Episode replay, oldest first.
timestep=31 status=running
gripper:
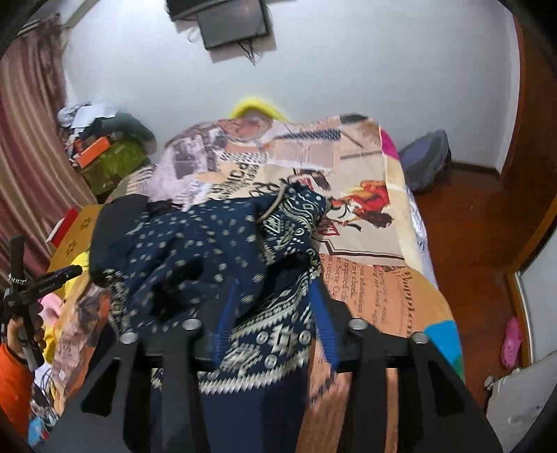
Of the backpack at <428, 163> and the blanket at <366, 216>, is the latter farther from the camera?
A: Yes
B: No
B
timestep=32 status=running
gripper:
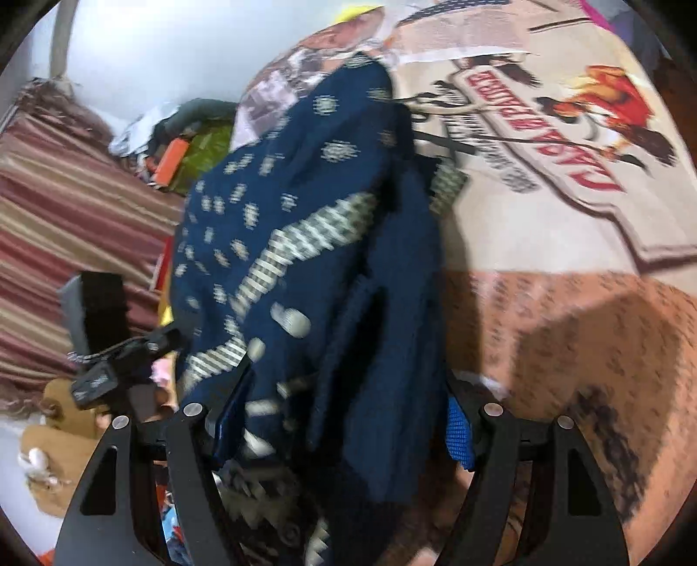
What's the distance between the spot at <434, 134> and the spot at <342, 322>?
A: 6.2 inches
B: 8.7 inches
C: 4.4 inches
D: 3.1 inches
A
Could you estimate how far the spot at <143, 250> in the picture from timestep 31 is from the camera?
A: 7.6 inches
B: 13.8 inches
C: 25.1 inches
B
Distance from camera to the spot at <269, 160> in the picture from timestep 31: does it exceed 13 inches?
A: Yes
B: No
A
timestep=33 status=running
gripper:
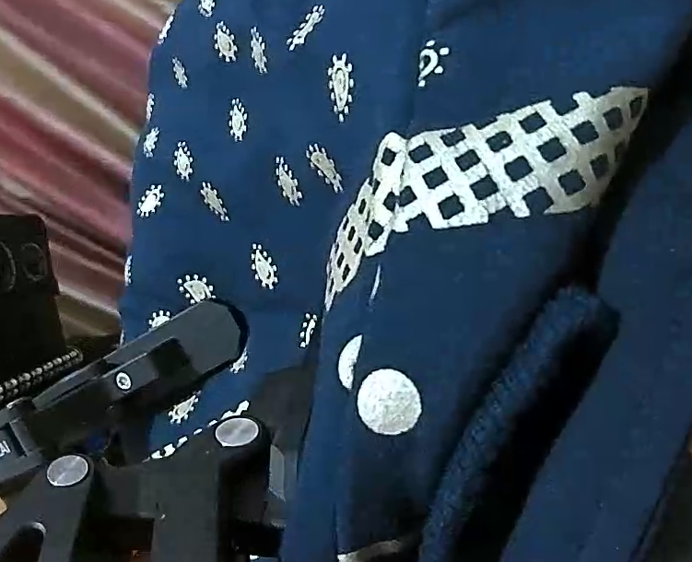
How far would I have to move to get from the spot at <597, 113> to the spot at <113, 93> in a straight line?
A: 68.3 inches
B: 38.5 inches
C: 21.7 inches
A
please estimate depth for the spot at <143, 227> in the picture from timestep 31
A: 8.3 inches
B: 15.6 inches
B
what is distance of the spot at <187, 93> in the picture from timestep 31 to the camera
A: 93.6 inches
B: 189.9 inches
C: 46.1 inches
C
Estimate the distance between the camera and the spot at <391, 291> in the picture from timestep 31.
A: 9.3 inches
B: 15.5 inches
A
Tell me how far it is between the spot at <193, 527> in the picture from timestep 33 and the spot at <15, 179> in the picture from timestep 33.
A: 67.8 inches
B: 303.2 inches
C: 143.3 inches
A
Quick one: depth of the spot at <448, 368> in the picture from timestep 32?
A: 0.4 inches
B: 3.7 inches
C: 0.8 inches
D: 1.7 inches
B
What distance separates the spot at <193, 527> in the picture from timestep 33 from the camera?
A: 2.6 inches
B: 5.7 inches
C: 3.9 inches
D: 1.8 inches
A
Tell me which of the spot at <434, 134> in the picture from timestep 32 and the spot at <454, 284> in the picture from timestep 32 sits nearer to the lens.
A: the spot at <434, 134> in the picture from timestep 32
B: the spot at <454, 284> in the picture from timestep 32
B
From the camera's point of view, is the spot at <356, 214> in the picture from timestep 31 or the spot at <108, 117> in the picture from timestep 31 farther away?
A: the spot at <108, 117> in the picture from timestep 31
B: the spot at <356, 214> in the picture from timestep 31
A
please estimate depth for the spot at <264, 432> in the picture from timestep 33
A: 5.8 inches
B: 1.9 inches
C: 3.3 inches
C
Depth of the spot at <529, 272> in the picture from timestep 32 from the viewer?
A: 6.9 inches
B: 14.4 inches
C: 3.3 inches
C
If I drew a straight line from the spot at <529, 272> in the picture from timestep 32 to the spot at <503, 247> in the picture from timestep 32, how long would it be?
0.6 inches.
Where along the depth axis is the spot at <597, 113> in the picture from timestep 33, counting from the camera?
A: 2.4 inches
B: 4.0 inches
A
